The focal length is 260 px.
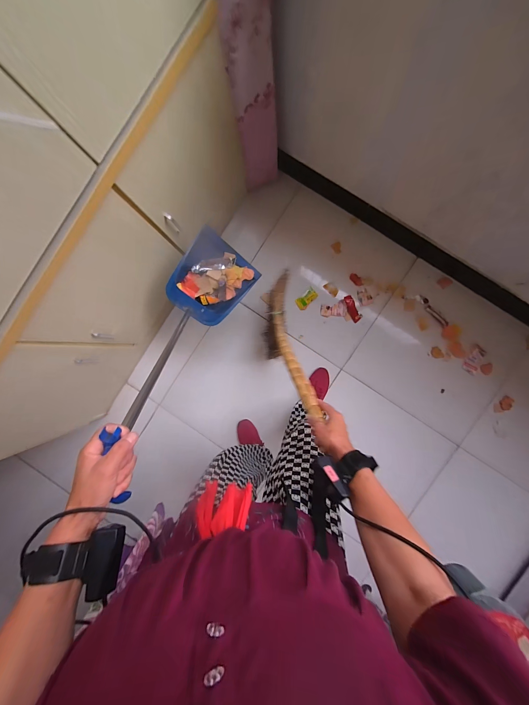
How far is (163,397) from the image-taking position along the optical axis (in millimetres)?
1243

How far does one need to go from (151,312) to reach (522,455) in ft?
5.658

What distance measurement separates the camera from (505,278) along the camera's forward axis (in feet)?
3.139

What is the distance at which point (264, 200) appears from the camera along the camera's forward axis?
130.4cm

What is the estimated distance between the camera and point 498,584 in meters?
1.231

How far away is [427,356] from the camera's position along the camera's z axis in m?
1.191

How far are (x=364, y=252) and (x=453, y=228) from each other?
1.090 feet

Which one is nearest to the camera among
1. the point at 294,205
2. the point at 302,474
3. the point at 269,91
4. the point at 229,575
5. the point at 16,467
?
the point at 229,575

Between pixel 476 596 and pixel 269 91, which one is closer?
pixel 269 91

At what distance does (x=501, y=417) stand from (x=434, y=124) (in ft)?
3.922

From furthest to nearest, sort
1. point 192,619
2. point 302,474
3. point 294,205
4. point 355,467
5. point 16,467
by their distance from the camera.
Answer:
1. point 16,467
2. point 294,205
3. point 302,474
4. point 355,467
5. point 192,619

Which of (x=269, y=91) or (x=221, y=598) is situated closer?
(x=221, y=598)

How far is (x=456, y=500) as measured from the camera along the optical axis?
4.428ft

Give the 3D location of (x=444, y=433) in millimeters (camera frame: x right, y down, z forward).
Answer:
(841, 376, 1235)

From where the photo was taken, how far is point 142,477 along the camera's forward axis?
117.2cm

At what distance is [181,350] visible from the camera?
123.6 cm

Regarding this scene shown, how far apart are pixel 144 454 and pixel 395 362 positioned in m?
1.212

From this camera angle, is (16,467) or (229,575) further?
(16,467)

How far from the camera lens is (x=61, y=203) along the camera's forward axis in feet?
1.664

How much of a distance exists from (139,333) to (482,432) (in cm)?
158.9

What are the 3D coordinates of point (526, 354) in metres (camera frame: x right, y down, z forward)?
(1.261, 0.008, 1.276)

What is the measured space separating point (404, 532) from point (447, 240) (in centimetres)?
107.5

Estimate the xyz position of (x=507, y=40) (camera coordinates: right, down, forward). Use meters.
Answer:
(0.558, -0.717, 0.609)
